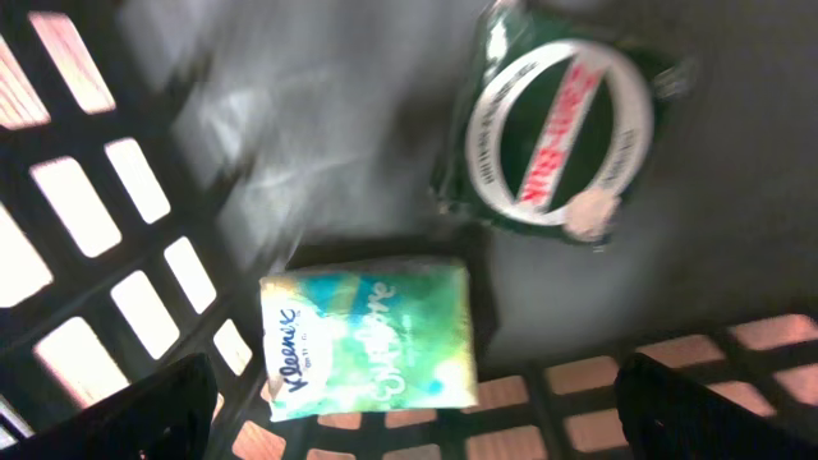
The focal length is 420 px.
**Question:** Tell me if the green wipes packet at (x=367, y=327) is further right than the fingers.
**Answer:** no

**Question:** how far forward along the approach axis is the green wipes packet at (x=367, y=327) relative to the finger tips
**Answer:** 0.040 meters

